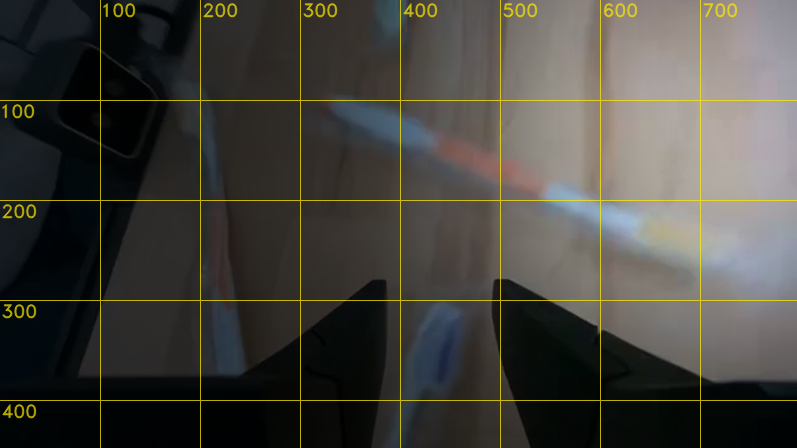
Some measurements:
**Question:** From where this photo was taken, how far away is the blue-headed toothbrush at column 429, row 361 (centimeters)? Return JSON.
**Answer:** {"answer_cm": 16.0}

